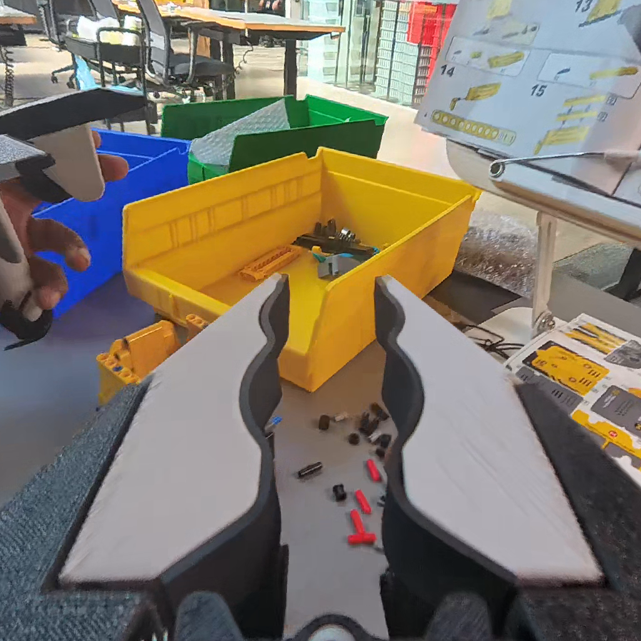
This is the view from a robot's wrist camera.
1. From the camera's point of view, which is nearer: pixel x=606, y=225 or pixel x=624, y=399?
pixel x=606, y=225
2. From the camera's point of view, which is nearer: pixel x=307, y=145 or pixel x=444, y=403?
pixel x=444, y=403
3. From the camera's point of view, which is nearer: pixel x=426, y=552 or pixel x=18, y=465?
pixel x=426, y=552
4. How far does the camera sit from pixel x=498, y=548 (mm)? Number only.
64
